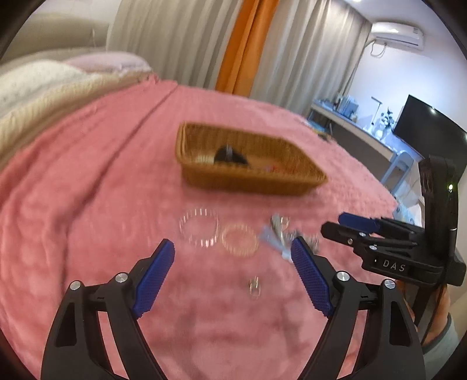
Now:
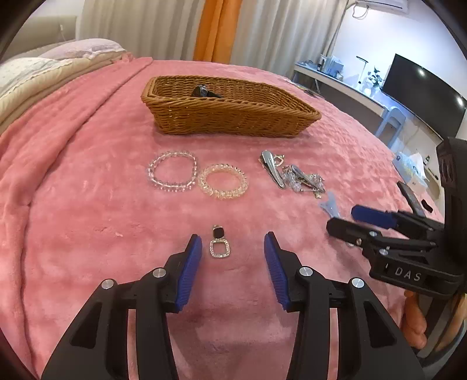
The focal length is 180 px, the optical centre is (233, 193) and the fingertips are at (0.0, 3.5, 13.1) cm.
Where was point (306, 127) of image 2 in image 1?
[313, 189]
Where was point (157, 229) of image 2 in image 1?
[188, 276]
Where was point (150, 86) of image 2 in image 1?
[181, 140]
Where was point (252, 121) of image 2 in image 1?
[267, 185]
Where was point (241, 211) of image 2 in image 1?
[251, 267]
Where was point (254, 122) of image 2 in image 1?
[269, 186]
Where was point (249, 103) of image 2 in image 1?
[266, 174]
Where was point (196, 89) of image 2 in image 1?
[222, 150]
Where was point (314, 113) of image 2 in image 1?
[321, 178]
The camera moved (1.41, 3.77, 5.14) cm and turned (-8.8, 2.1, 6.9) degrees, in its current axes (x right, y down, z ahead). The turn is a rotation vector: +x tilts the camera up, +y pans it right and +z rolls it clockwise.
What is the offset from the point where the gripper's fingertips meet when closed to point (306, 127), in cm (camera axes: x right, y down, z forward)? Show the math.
Match in image 1: (313, 189)
Lens distortion: too large to triangulate
Depth by eye ≈ 28.1 cm
Right of the camera ≈ 12.8 cm
Down from the camera ≈ -11.7 cm
From the fingertips = (right, down, depth) − fingertips = (12.8, -11.7, 28.1) − (0.0, 3.5, 13.1) = (12.8, -15.2, 15.0) cm
Is that point where the fingertips would close? no
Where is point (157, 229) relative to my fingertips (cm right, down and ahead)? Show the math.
Match in image 1: (188, 276)
Lens distortion: noticeable, but triangulation still works here
Without the rotation = (188, 276) rotated by (8.8, -2.1, -6.9) degrees = (192, 250)
Parallax in x = 192 − 157 = 35 px
Pixels from centre = 192 − 233 = -41 px
Depth = (focal length × move right − pixels from centre × move ahead) / parallax = (180 × 1.41 − (-41) × 5.14) / 35 = (253.8 − (-210.74)) / 35 = 464.54 / 35 = 13.3 cm
Right of the camera ≈ -6.1 cm
Down from the camera ≈ 2.8 cm
From the fingertips = (right, down, depth) − fingertips = (-6.1, 2.8, 13.3) − (0.0, 3.5, 13.1) = (-6.1, -0.7, 0.2) cm
Is that point where the fingertips would close? no
